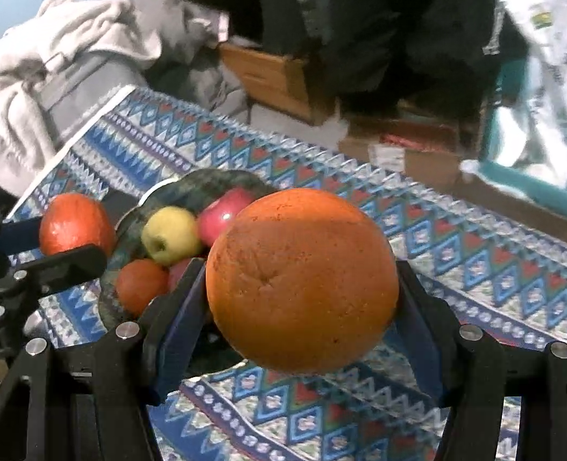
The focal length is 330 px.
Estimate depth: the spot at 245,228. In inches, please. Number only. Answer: 3.9
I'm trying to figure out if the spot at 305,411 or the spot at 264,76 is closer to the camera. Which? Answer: spot at 305,411
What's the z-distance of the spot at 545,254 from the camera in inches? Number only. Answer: 10.5
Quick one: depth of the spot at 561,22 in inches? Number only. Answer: 11.1
